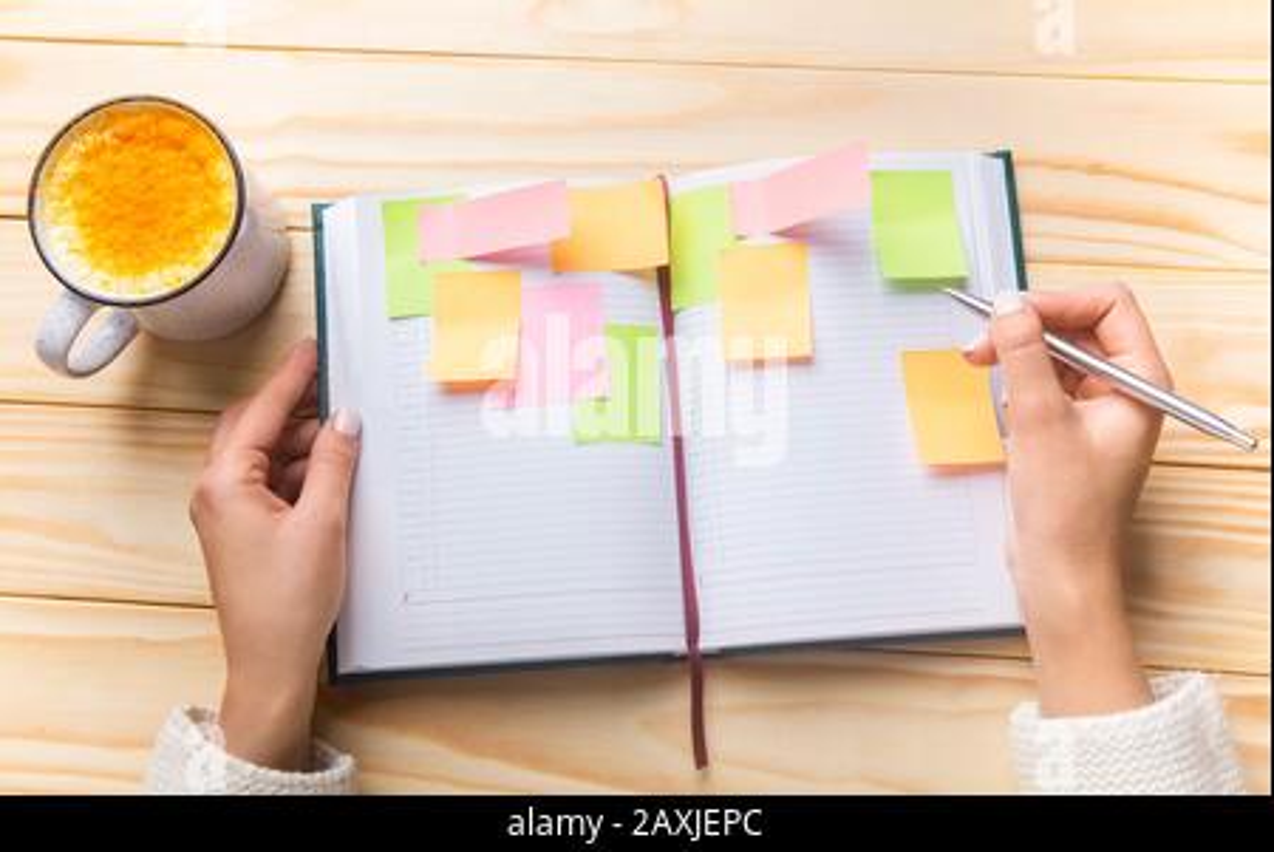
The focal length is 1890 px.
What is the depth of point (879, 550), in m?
0.79
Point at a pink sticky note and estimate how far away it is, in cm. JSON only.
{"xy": [494, 222], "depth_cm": 81.6}
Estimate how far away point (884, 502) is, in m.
0.80
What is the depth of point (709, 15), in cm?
87.1
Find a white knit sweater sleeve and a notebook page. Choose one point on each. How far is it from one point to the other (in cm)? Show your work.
White knit sweater sleeve: at (1133, 745), depth ≈ 73.7 cm
Notebook page: at (842, 451), depth ≈ 79.9 cm
Offset in the image plane ≈ 15.6 cm
Depth offset = 79.9 - 73.7 = 6.2 cm
Straight-line distance = √(offset in the image plane² + depth offset²) = √(15.6² + 6.2²) = 16.8 cm
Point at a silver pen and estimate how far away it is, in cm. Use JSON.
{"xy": [1128, 383], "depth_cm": 76.4}
